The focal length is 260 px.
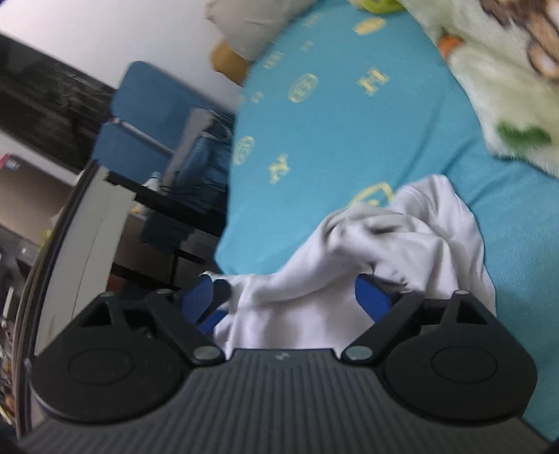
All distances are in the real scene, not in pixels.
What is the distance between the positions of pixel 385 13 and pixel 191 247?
63.98 inches

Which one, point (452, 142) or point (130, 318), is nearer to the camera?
point (130, 318)

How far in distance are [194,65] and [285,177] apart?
1067 mm

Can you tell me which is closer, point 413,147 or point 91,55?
point 413,147

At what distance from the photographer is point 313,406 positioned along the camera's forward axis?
0.041 meters

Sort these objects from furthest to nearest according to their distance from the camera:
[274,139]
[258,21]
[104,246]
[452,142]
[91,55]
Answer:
[91,55]
[258,21]
[104,246]
[274,139]
[452,142]

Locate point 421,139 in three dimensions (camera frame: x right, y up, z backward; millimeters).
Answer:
(138, 79, -229)

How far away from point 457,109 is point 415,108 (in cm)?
5.3

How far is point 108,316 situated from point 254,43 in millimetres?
1064

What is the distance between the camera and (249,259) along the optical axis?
15.28 inches

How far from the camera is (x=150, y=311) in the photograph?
0.253 ft

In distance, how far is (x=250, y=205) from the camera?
1.497ft

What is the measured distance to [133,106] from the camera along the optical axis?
1143 mm

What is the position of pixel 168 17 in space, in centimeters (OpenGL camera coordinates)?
(-54.5, 93.8, -85.8)

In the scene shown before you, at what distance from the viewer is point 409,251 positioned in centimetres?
12.7

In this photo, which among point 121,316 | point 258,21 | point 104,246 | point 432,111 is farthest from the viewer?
point 258,21

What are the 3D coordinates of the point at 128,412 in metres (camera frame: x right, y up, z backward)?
(-0.029, -0.037, -0.032)

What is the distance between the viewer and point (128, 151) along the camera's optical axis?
4.321ft

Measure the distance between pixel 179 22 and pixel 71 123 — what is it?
1.097 meters

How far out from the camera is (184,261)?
169.7 cm

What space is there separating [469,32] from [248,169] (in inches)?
18.32

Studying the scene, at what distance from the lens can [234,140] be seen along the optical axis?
0.692 m

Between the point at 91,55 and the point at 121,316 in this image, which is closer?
the point at 121,316
